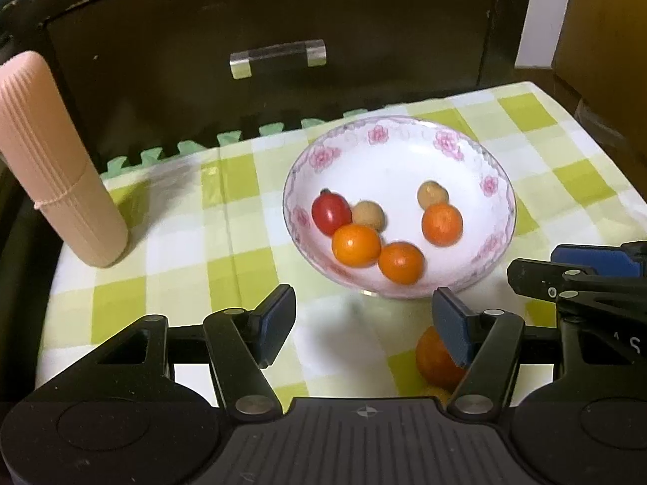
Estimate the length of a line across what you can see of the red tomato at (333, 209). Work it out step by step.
Actual span: about 2.9 cm
Edges: (314, 222), (346, 201)
Apparent span = sqrt((346 - 314)^2 + (222 - 201)^2) = 38 px
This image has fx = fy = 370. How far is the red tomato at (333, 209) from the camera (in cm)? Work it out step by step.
Distance from the camera = focal length * actual span / apparent span = 370 * 2.9 / 38 = 28.2 cm
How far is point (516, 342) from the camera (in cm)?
8.3
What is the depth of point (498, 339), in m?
0.09
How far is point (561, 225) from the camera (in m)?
0.31
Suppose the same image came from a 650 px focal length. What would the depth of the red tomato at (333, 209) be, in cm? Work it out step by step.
Distance from the camera = focal length * actual span / apparent span = 650 * 2.9 / 38 = 49.6 cm
